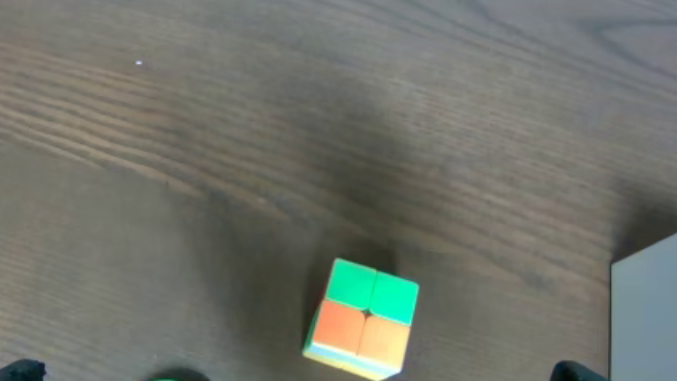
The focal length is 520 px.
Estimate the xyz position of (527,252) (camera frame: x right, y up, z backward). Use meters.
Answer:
(0.128, -0.042, -0.368)

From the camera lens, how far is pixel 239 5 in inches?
16.69

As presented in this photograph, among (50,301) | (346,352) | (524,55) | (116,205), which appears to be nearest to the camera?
(346,352)

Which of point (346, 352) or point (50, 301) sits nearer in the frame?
point (346, 352)

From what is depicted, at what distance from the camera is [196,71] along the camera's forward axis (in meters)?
0.390

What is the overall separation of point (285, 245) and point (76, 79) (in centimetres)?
20.2

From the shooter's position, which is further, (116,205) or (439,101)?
(439,101)

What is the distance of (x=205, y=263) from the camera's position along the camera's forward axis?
0.327 m

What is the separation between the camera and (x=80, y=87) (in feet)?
1.208

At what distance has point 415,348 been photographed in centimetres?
32.6

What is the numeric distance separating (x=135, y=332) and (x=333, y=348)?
124 millimetres

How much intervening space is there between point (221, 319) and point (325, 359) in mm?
69

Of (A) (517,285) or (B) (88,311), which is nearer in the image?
(B) (88,311)

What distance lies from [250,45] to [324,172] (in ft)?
0.405

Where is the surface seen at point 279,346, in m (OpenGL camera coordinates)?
(-0.037, -0.095, -0.312)

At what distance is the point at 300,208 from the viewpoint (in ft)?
1.163

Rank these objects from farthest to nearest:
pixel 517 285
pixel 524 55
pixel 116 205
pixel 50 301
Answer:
pixel 524 55 > pixel 517 285 > pixel 116 205 > pixel 50 301

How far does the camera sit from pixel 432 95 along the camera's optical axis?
1.356ft

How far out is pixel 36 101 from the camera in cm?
35.8

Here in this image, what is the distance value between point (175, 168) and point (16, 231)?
0.109 meters

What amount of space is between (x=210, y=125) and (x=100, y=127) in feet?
0.257

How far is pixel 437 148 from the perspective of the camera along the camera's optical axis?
1.288ft

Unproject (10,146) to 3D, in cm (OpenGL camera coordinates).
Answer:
(-22.7, 3.1, -33.9)
